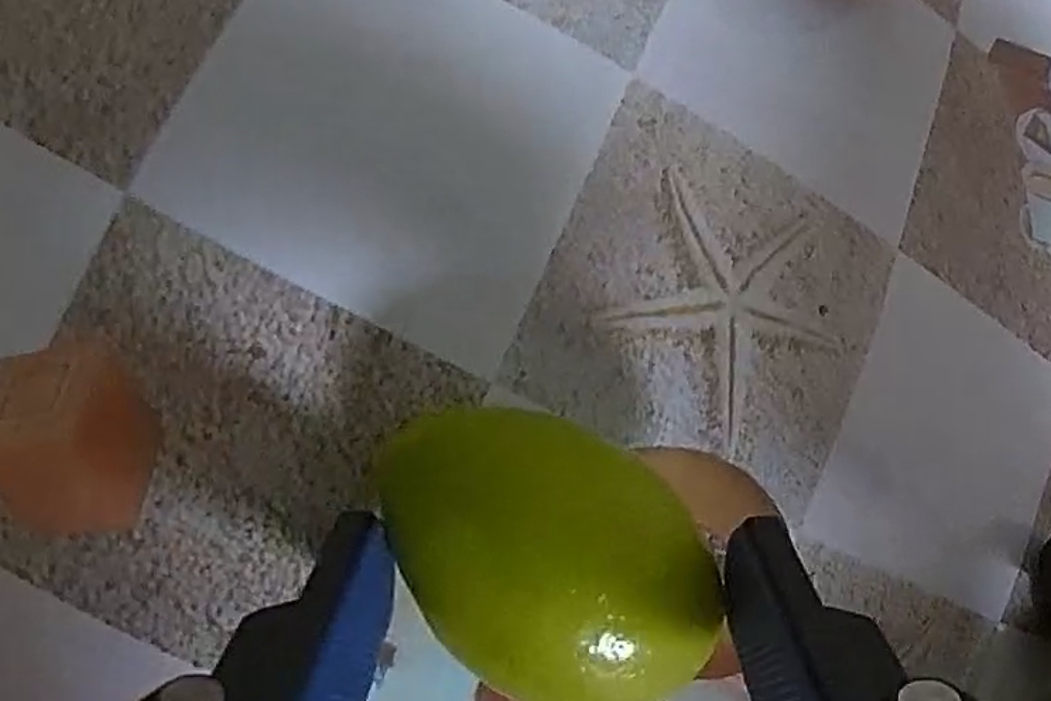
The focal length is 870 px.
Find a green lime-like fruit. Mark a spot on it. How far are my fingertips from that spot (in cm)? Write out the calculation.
Where the fingertips would meet: pixel (547, 530), depth ≈ 13.1 cm
Green lime-like fruit: pixel (550, 577), depth ≈ 10.4 cm
Ahead = object depth − fingertip depth = 10.4 − 13.1 = -2.7 cm
Right of the fingertips ≈ 0.0 cm
Down from the fingertips ≈ -0.1 cm
Distance = √(ahead² + right² + down²) = √((-2.7)² + 0.0² + (-0.1)²) = 2.7 cm
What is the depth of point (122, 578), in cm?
11.8
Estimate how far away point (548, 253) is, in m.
0.146
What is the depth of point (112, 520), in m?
0.118
